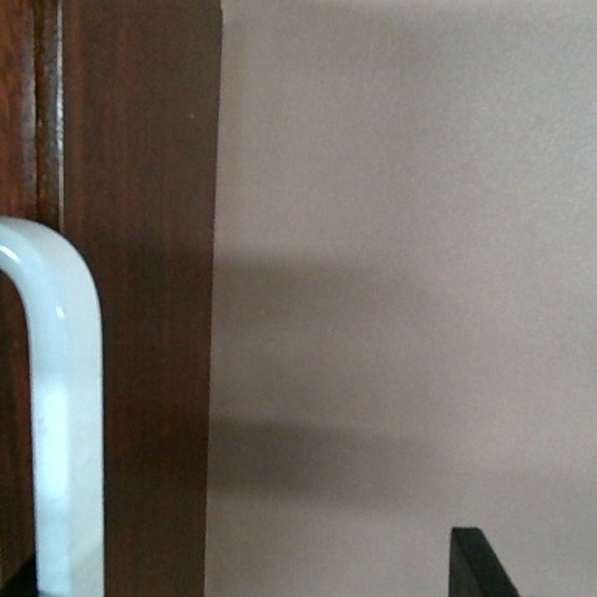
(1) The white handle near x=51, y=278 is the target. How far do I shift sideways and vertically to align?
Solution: Left 3.4cm / up 7.6cm
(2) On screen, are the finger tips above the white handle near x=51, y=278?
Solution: No
